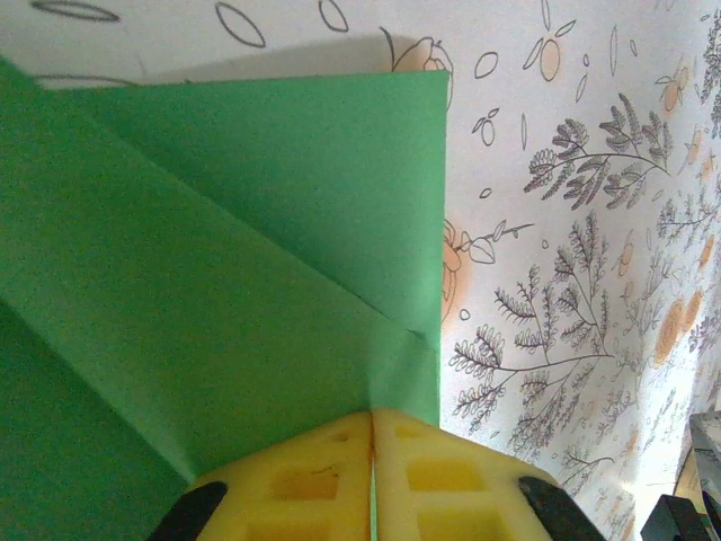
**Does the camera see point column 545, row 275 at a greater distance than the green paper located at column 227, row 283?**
Yes.

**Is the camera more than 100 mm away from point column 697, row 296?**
Yes.

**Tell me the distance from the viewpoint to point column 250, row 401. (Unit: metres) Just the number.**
0.071

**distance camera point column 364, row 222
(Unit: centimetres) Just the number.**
7.7

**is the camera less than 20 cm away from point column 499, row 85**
Yes.

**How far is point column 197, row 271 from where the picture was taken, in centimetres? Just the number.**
6.1

